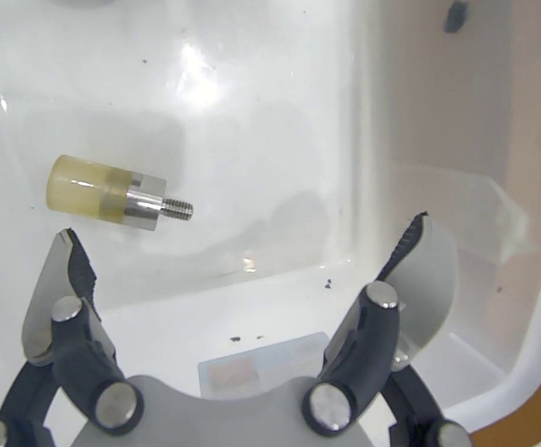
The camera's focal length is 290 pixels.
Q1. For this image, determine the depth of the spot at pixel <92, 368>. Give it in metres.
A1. 0.065 m

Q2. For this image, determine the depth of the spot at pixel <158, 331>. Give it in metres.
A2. 0.164 m

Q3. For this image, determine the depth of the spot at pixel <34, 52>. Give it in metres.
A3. 0.101 m

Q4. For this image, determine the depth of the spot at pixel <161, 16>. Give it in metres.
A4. 0.112 m

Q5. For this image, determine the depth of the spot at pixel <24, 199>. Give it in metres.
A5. 0.118 m

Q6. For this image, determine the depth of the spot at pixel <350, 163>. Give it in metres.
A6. 0.166 m

